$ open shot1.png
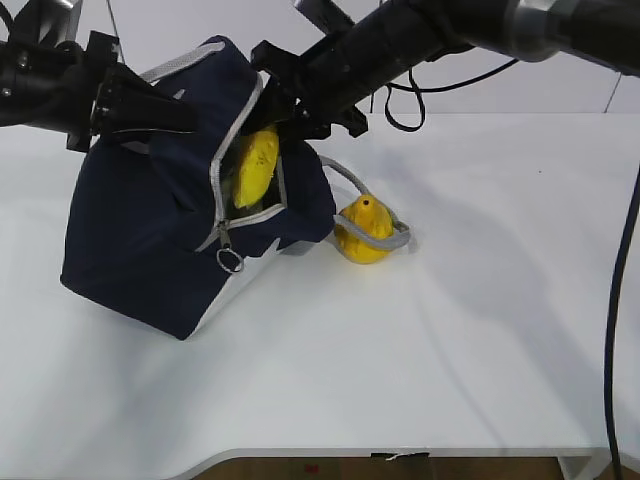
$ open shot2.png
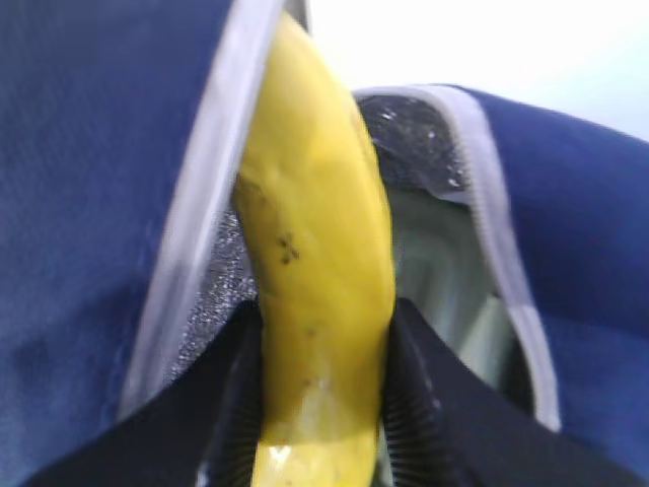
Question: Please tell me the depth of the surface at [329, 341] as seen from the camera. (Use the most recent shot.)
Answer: About 9.5cm.

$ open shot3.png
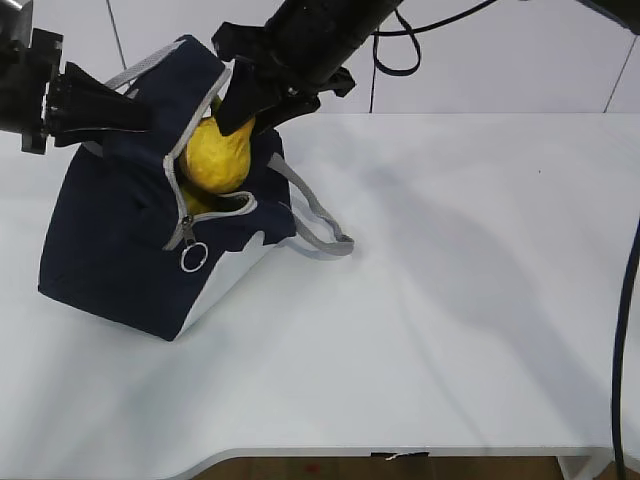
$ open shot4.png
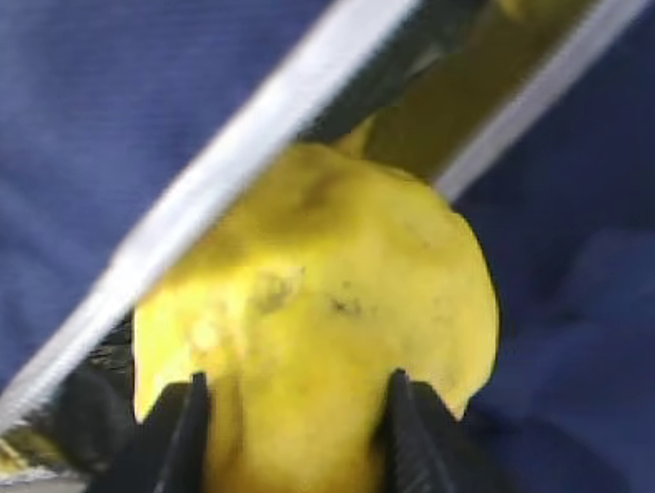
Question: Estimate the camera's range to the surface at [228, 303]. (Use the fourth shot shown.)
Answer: About 12.4cm.

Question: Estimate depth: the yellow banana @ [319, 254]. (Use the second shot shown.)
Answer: About 9.4cm.

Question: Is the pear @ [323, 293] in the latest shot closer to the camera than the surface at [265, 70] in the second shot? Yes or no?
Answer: No.

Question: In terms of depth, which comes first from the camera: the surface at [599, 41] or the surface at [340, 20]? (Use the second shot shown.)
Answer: The surface at [599, 41].

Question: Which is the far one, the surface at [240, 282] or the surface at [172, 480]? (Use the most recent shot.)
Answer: The surface at [240, 282].

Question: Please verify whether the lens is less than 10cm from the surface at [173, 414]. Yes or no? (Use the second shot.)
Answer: Yes.

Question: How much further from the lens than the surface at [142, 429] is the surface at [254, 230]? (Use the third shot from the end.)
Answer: About 2.7cm.

